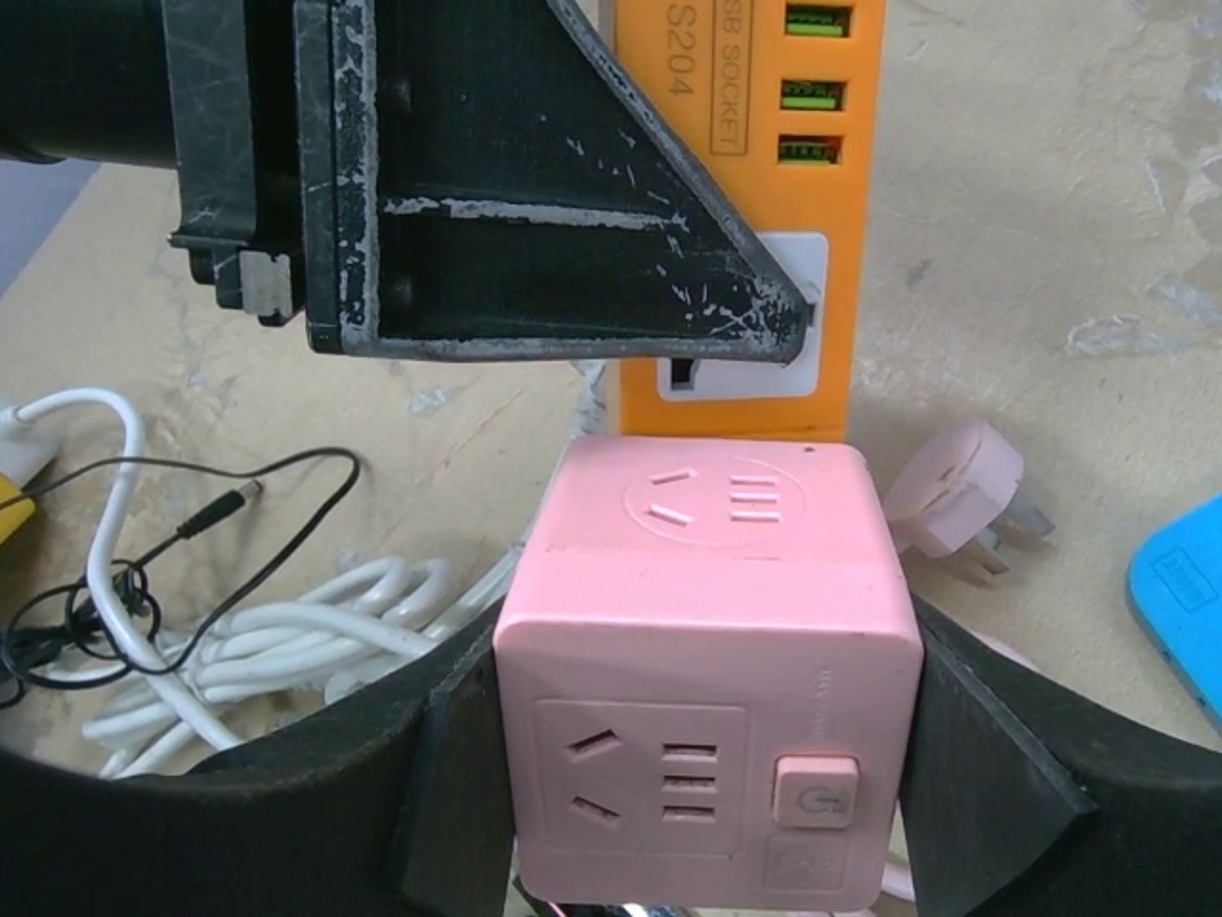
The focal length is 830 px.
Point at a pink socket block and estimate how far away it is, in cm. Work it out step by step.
Location: (709, 639)
Opposite edges: (498, 667), (918, 680)
Size in pixels = sqrt((918 - 498)^2 + (680 - 667)^2) = 420 px
Real size ≈ 5.7 cm
Depth = focal length * real size / size in pixels = 830 * 5.7 / 420 = 11.3 cm
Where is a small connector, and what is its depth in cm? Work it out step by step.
Location: (957, 495)
Opposite edges: (916, 550), (1022, 458)
Size in pixels = sqrt((1022 - 916)^2 + (550 - 458)^2) = 140 px
Real size ≈ 3.5 cm
Depth = focal length * real size / size in pixels = 830 * 3.5 / 140 = 20.8 cm
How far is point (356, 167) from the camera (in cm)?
11.5
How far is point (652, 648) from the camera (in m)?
0.110
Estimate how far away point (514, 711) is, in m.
0.113
